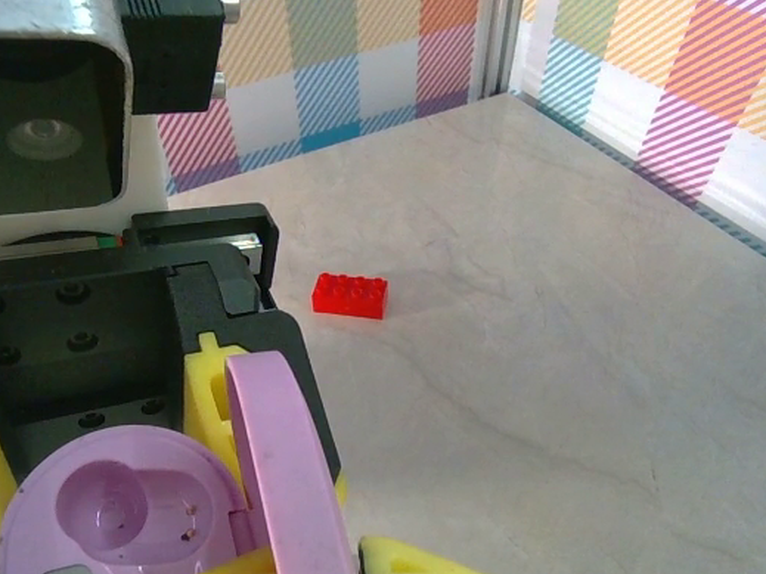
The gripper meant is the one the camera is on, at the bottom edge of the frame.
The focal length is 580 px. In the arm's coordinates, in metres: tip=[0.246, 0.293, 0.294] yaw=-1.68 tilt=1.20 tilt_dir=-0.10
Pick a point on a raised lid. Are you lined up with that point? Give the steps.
Raised lid: at (292, 511)
Spot straight below the gripper: (337, 569)
Gap right in the image ≈ -0.003 m
Gap up in the image ≈ -0.005 m (measured parallel to the ground, though from here the point appears above the landing spot)
Image right, in the arm's axes = (cos(yaw), sin(yaw)) = (cos(-1.68), sin(-1.68)) = (-0.109, -0.994)
Image up, in the arm's axes = (-sin(yaw), cos(yaw)) = (0.994, -0.109)
Move = gap right · image right + gap up · image up = -0.003 · (-0.109, -0.994) + (-0.005) · (0.994, -0.109) = (-0.005, 0.004) m
Goal = tip + move = (0.246, 0.293) + (-0.005, 0.004) = (0.241, 0.297) m
Distance to move = √((-0.005)² + 0.004²) = 0.006 m
Lined up (within 0.02 m)? 0.006 < 0.02, so yes
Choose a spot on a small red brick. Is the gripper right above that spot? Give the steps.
Small red brick: at (350, 294)
Spot straight below the gripper: (337, 569)
Gap right in the image ≈ 0.007 m
Gap up in the image ≈ 0.345 m
Image right, in the arm's axes = (cos(yaw), sin(yaw)) = (cos(-1.68), sin(-1.68)) = (-0.109, -0.994)
Image up, in the arm's axes = (-sin(yaw), cos(yaw)) = (0.994, -0.109)
Move = gap right · image right + gap up · image up = 0.007 · (-0.109, -0.994) + 0.345 · (0.994, -0.109) = (0.342, -0.045) m
Goal = tip + move = (0.246, 0.293) + (0.342, -0.045) = (0.588, 0.248) m
Distance to move = √(0.342² + (-0.045)²) = 0.345 m
Lined up (within 0.02 m)? 0.345 ≥ 0.02, so no
